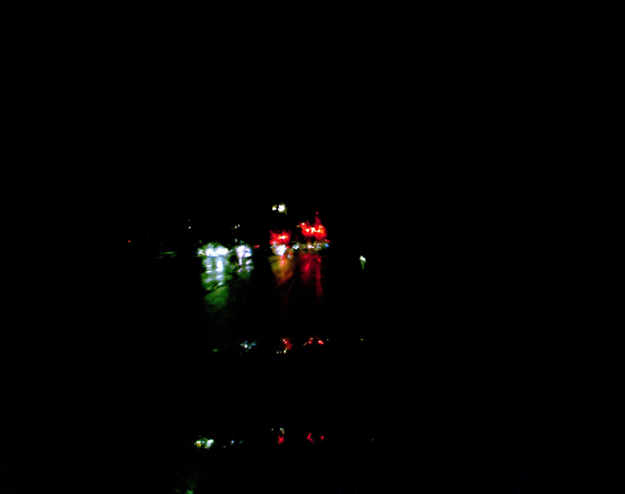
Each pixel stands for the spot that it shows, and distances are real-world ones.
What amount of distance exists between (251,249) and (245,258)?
52.2 inches

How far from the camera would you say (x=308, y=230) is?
6902 centimetres

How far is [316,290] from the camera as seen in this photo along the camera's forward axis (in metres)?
8.39

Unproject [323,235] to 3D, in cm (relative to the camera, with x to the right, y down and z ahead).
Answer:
(204, -297, 6938)

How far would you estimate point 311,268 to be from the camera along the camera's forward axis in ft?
53.8

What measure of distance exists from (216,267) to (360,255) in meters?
10.3

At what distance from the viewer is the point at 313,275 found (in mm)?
12599

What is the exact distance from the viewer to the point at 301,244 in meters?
78.9

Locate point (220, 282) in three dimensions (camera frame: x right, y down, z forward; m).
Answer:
(-4.22, 1.58, 10.20)

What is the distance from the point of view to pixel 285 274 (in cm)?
1296

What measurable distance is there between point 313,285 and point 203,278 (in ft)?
18.8

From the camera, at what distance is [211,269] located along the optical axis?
16.1 m

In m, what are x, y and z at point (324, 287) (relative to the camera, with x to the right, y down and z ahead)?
(0.29, 1.56, 8.86)

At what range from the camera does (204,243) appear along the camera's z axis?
5144cm

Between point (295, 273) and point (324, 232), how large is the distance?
56.4 m

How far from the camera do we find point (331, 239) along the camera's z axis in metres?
69.2
